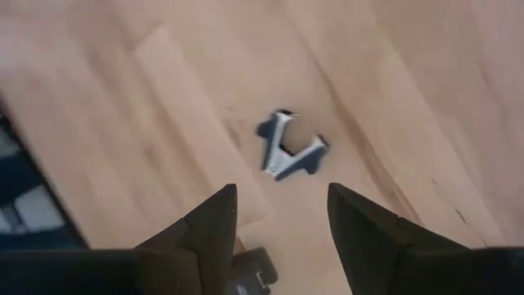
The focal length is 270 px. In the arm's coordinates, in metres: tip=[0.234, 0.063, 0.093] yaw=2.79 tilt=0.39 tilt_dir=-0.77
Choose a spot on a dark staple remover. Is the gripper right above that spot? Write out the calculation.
Dark staple remover: at (288, 153)
Spot straight below the gripper: (317, 153)
Gap right in the picture: about -0.023 m
Gap up in the picture: about -0.004 m
Picture right, in the arm's axes = (cos(yaw), sin(yaw)) = (cos(2.79), sin(2.79)) = (-0.939, 0.344)
Picture up, in the arm's axes = (-sin(yaw), cos(yaw)) = (-0.344, -0.939)
Move = gap right * picture right + gap up * picture up = -0.023 * (-0.939, 0.344) + (-0.004) * (-0.344, -0.939) = (0.023, -0.004) m
New position = tip + move = (0.234, 0.063) + (0.023, -0.004) = (0.257, 0.059) m
Length of the move = sqrt(0.023^2 + (-0.004)^2) = 0.023 m
Lined up (within 0.02 m)? 0.023 >= 0.02, so no
